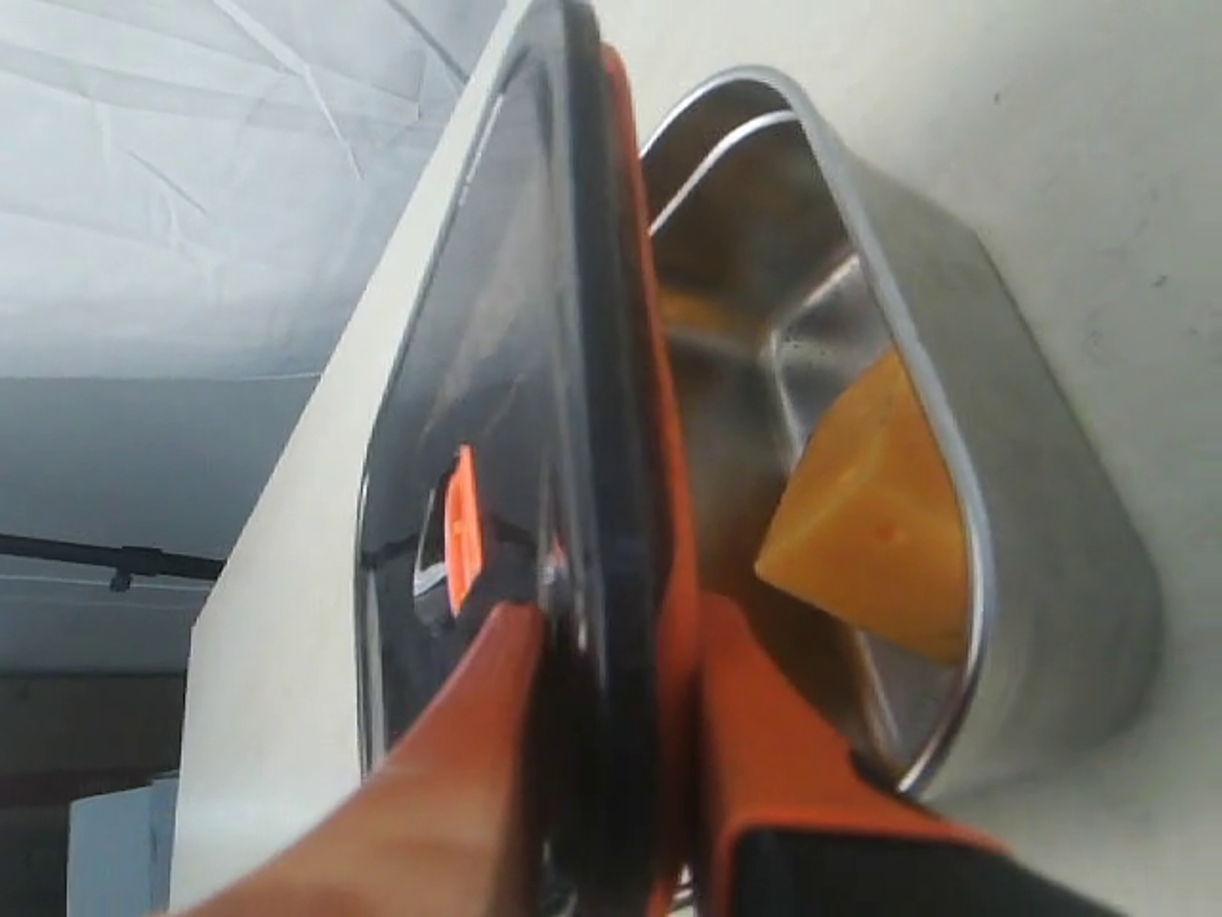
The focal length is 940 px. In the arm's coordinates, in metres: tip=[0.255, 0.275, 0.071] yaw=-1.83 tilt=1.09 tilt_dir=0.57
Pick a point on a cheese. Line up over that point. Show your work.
Cheese: at (881, 507)
Going straight down, the gripper lands at: (1039, 694)
Gap right in the picture ≈ -0.007 m
Gap up in the picture ≈ 0.032 m
Picture right, in the arm's axes = (cos(yaw), sin(yaw)) = (cos(-1.83), sin(-1.83)) = (-0.256, -0.967)
Picture up, in the arm's axes = (-sin(yaw), cos(yaw)) = (0.967, -0.256)
Move = gap right × picture right + gap up × picture up = -0.007 × (-0.256, -0.967) + 0.032 × (0.967, -0.256) = (0.033, -0.001) m
Goal = tip + move = (0.255, 0.275) + (0.033, -0.001) = (0.288, 0.274) m
Distance to move = √(0.033² + (-0.001)²) = 0.033 m
Lined up before moving (within 0.02 m)? 0.033 ≥ 0.02, so no
